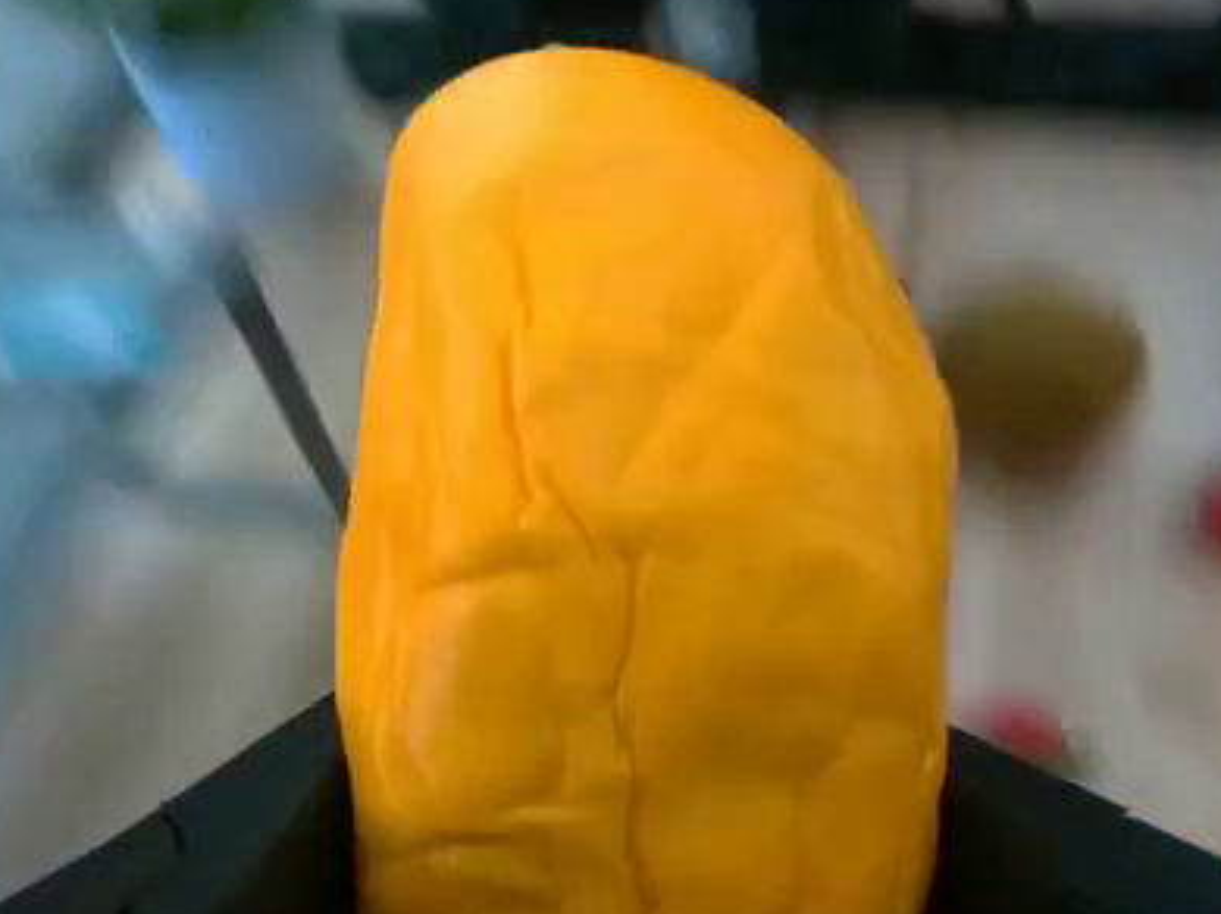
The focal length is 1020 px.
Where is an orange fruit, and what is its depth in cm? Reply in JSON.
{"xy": [640, 574], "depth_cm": 7.3}
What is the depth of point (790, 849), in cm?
7.4
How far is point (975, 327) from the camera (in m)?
0.347
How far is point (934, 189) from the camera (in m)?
0.447
